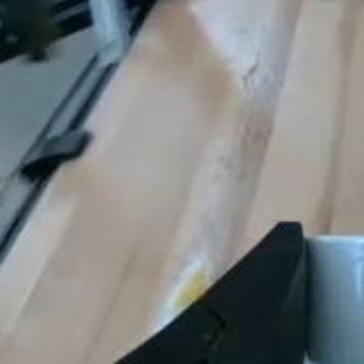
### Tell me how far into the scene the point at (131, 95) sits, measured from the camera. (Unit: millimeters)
Approx. 519 mm.

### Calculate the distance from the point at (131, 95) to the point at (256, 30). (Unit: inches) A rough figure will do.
Approx. 4 in.

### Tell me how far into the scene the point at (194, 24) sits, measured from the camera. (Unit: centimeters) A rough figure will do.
Approx. 56 cm.

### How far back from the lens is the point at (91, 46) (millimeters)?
Approx. 643 mm.

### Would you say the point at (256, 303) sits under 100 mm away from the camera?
Yep.

